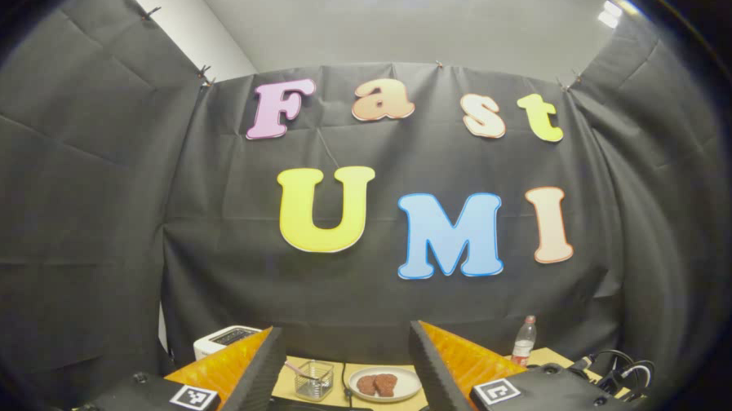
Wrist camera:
- point [312, 41] distance to camera (inches): 80
- point [133, 254] observed depth (inches): 25
- point [470, 170] observed depth (inches): 36
- measured depth of point [500, 143] (inches): 38
- dist point [305, 180] to point [299, 307] (inches): 20
